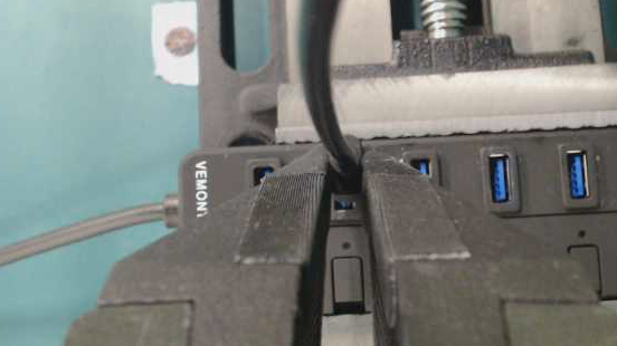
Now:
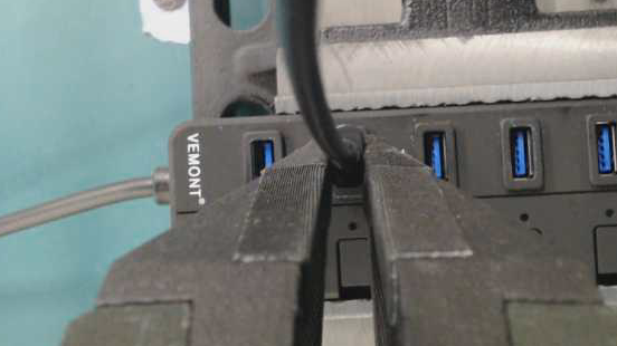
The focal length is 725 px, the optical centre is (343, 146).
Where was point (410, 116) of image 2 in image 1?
[399, 145]
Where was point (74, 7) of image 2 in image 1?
[92, 52]
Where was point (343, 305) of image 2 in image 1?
[337, 319]
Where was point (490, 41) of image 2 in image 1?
[470, 78]
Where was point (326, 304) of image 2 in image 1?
[323, 317]
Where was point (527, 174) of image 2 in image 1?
[506, 199]
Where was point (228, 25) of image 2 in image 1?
[234, 68]
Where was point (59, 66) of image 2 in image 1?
[77, 106]
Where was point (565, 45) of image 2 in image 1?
[538, 81]
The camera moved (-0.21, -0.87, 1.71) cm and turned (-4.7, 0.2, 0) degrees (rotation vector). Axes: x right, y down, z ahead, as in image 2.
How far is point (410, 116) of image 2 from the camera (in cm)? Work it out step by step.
Same point in image 1: (399, 145)
Lens distortion: small
With the camera's turn undone = (399, 145) rotated by (4.7, -0.2, 0) degrees = (397, 85)
Parallax in y = 85 - 116 = -31 px
Pixels from centre = 85 - 146 = -61 px
Depth = (focal length · move down - pixels from centre · move ahead) / parallax = (725 · (-0.87) - (-61) · 1.71) / (-31) = (-630.75 - (-104.31)) / (-31) = -526.44 / (-31) = 17.0 cm
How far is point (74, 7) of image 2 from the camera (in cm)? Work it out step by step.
Same point in image 1: (92, 52)
Lens distortion: small
With the camera's turn undone = (92, 52) rotated by (4.7, -0.2, 0) degrees = (86, -9)
Parallax in y = -9 - 7 = -16 px
Pixels from centre = -9 - 146 = -155 px
Depth = (focal length · move down - pixels from centre · move ahead) / parallax = (725 · (-0.87) - (-155) · 1.71) / (-16) = (-630.75 - (-265.05)) / (-16) = -365.7 / (-16) = 22.9 cm
